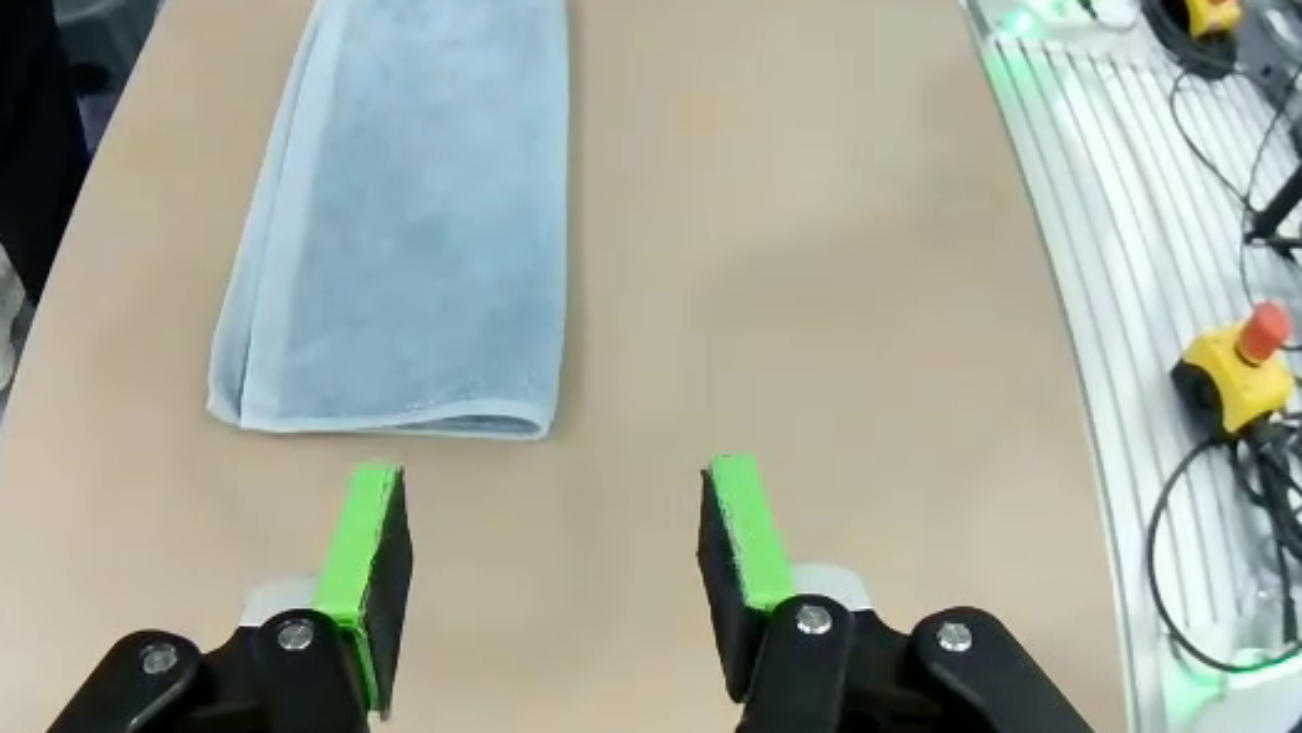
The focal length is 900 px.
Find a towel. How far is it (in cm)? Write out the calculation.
Location: (398, 277)
Opposite edges: (253, 195), (564, 202)
Apparent span = √((564 - 253)² + (202 - 195)²) = 311 px
True span ≈ 18.1 cm
Depth = focal length × true span / apparent span = 900 × 18.1 / 311 = 52.4 cm
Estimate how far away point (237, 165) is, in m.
0.521
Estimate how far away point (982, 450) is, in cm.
43.3
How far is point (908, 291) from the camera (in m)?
0.486
